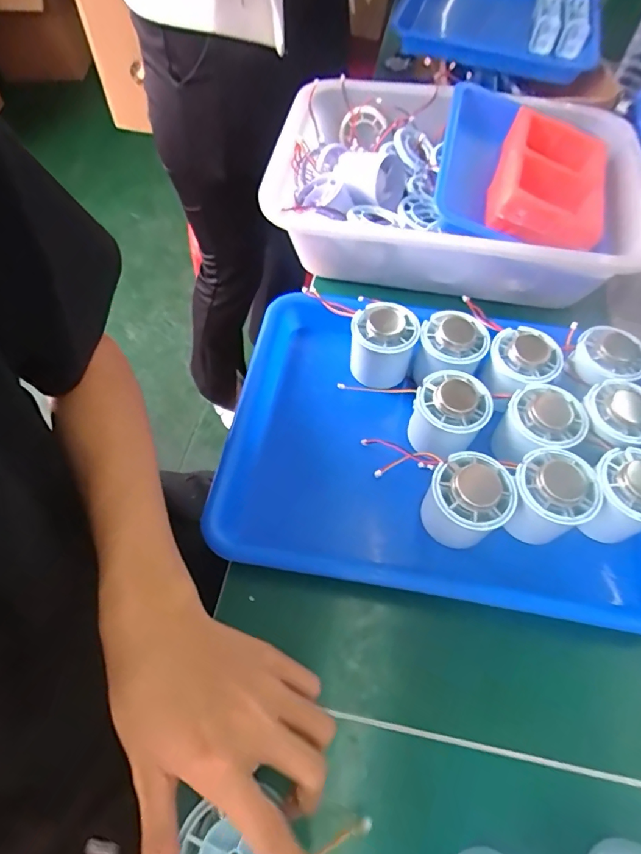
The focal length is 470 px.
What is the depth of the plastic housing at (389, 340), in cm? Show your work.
Opposite edges: (383, 301), (383, 389)
Physical size ≈ 7.6 cm
Size in pixels = 389 - 301 = 88 px
Depth = focal length * physical size / size in pixels = 470 * 7.6 / 88 = 40.6 cm
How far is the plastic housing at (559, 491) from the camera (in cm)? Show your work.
Opposite edges: (504, 529), (594, 472)
Physical size ≈ 7.6 cm
Size in pixels = sqrt((594 - 504)^2 + (529 - 472)^2) = 107 px
Depth = focal length * physical size / size in pixels = 470 * 7.6 / 107 = 33.4 cm
